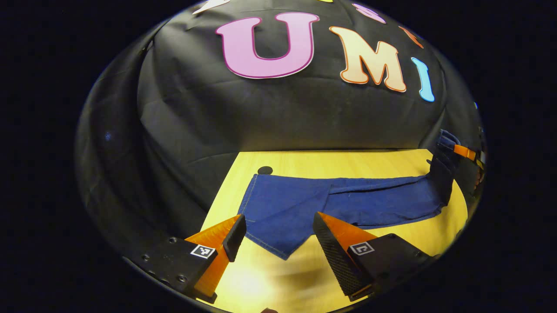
Question: In this photo, does the waist at x=269, y=208 lie less than 0.8 m from the point the shot was taken from? Return a boolean.
Answer: true

Question: Checking: how far is pixel x=227, y=192 from my camera right now?
Answer: 0.414 m

Question: distance camera pixel x=315, y=74
Answer: 0.339 m

Question: Estimate how far from the lens pixel x=273, y=165 is.
Answer: 0.524 m

